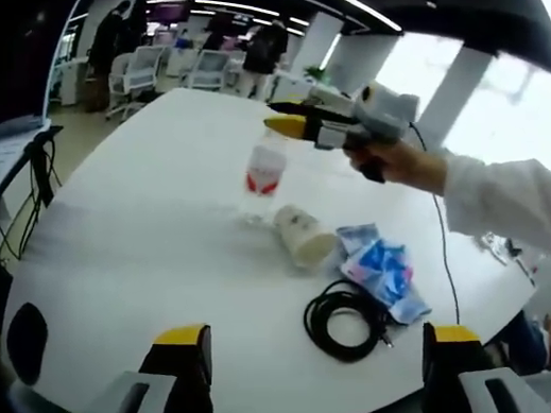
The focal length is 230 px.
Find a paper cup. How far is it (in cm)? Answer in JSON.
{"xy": [310, 244], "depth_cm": 30.6}
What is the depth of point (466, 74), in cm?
187.3
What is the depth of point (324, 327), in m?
0.270
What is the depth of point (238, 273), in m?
0.287
